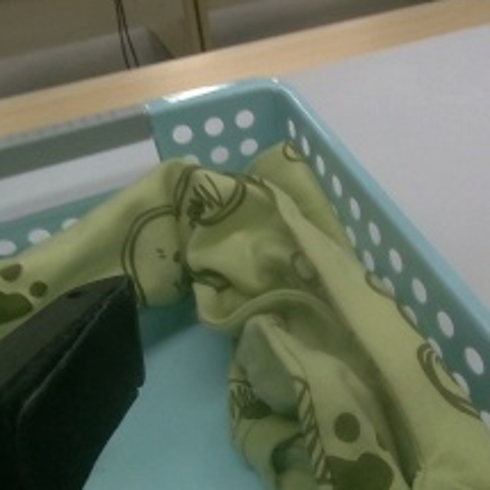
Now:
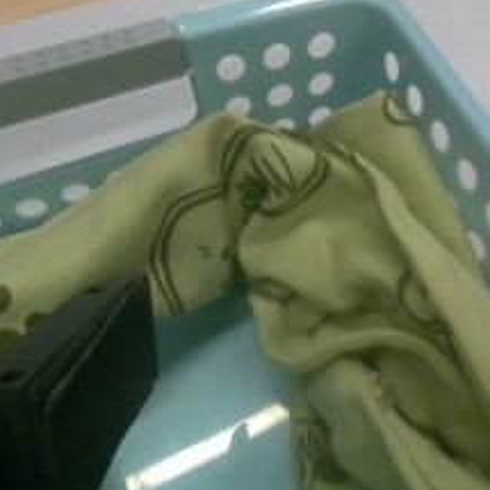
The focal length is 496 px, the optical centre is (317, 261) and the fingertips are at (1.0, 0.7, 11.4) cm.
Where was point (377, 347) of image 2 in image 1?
[279, 303]
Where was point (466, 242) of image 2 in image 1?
[343, 233]
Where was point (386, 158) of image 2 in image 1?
[287, 183]
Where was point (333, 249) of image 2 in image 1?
[253, 249]
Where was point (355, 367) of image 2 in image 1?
[262, 316]
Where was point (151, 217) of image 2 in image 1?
[122, 225]
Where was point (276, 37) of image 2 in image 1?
[212, 113]
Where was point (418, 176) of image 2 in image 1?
[308, 192]
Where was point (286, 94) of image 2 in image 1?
[223, 154]
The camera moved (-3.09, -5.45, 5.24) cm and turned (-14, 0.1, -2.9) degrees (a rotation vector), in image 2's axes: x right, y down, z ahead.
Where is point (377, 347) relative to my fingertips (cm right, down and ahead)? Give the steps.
Match in image 1: (279, 303)
Lens distortion: small
Corrected for the turn = (279, 303) rotated by (14, -0.1, 2.9) degrees = (279, 179)
Parallax in y = 179 - 347 = -168 px
Pixels from centre = 179 - 261 = -82 px
Depth = (focal length · move down - pixels from centre · move ahead) / parallax = (496 · (-5.45) - (-82) · 5.24) / (-168) = (-2703.2 - (-429.68)) / (-168) = -2273.52 / (-168) = 13.5 cm
Right of the camera = (x - centre x) · depth / focal length = (377 - 317) · 13.5 / 496 = 1.6 cm
Down from the camera = (y - centre y) · depth / focal length = (347 - 261) · 13.5 / 496 = 2.3 cm
Offset = (right, down, depth) - fingertips = (1.6, 2.3, 13.5) - (1.0, 0.7, 11.4) = (0.6, 1.6, 2.1) cm
Between the fingers? no
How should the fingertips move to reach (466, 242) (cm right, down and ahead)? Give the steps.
Match in image 1: (343, 233)
Lens distortion: small
Corrected for the turn = (343, 233) rotated by (14, -0.1, 2.9) degrees = (348, 109)
Parallax in y = 109 - 242 = -133 px
Pixels from centre = 109 - 261 = -152 px
Depth = (focal length · move down - pixels from centre · move ahead) / parallax = (496 · (-5.45) - (-152) · 5.24) / (-133) = (-2703.2 - (-796.48)) / (-133) = -1906.72 / (-133) = 14.3 cm
Right of the camera = (x - centre x) · depth / focal length = (466 - 317) · 14.3 / 496 = 4.3 cm
Down from the camera = (y - centre y) · depth / focal length = (242 - 261) · 14.3 / 496 = -0.5 cm
Offset = (right, down, depth) - fingertips = (4.3, -0.5, 14.3) - (1.0, 0.7, 11.4) = (3.3, -1.2, 2.9) cm
Between the fingers? no
